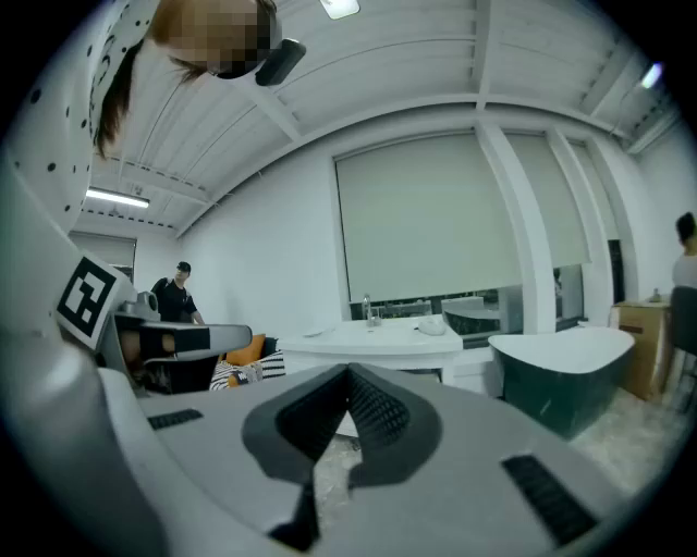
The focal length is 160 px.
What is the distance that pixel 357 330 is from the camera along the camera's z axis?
1.190m

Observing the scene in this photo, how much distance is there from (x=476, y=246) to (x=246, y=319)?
2442 millimetres

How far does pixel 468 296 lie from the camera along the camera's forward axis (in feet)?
5.627

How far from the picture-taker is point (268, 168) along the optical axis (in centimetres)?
170.0

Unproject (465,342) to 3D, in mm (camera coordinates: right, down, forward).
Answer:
(1056, 574, 1286)

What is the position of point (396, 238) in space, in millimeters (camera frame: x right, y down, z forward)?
(394, -356, 1363)

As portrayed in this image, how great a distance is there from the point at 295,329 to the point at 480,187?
6.998 ft

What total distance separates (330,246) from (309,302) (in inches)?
20.82

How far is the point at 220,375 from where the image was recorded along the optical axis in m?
1.040

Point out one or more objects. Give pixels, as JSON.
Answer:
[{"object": "white vanity", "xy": [381, 342]}, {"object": "person", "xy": [175, 294]}, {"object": "dark green bathtub", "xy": [561, 376]}]

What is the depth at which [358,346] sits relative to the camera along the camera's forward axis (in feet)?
2.471

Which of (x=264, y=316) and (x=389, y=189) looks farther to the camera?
(x=264, y=316)

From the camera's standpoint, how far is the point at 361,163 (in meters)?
1.481

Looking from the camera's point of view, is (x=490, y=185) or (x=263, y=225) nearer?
(x=490, y=185)

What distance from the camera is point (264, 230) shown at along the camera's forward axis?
1.647m

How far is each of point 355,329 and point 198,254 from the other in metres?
2.968

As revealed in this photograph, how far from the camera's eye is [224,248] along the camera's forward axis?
1.910 metres

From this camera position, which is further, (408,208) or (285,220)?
(285,220)
